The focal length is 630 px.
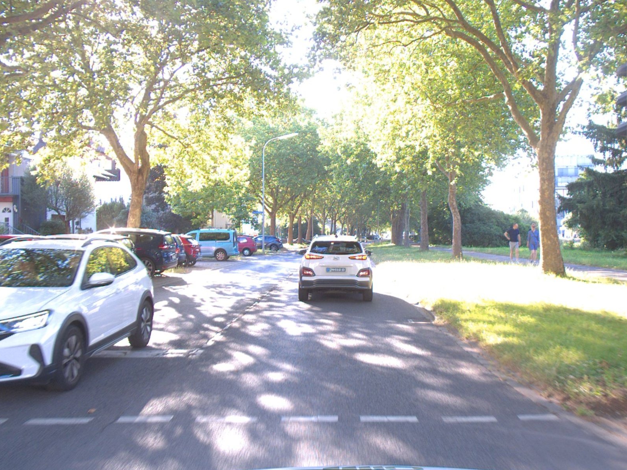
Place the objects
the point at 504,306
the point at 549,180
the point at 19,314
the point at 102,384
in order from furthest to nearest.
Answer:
1. the point at 549,180
2. the point at 504,306
3. the point at 102,384
4. the point at 19,314

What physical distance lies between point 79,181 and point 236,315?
90.7 ft

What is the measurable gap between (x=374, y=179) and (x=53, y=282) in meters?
44.2

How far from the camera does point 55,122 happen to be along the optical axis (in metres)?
24.3

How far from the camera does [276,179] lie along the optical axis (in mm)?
63578

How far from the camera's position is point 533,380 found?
258 inches

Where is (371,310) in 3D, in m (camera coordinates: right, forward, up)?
(1.25, 13.54, -1.54)

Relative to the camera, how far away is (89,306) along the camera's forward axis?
23.1 feet

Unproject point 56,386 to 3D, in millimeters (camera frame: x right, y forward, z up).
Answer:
(-2579, 6479, -1455)

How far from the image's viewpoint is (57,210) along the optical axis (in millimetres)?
37004

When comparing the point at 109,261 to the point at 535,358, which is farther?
the point at 109,261

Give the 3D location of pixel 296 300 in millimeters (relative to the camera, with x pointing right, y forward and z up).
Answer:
(-424, 15636, -1533)

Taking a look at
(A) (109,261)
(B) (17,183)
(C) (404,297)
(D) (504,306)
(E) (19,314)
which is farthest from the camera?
(B) (17,183)

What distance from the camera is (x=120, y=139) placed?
1150 inches

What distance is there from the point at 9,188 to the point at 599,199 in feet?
125

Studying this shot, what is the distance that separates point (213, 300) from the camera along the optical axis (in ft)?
51.6

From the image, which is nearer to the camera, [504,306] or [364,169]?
[504,306]

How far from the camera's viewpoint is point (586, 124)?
4097cm

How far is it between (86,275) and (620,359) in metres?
5.97

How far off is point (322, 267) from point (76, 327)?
827 centimetres

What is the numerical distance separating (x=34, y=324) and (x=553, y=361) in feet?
17.8

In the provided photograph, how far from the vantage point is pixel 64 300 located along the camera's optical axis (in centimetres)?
653

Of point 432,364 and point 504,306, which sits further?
point 504,306
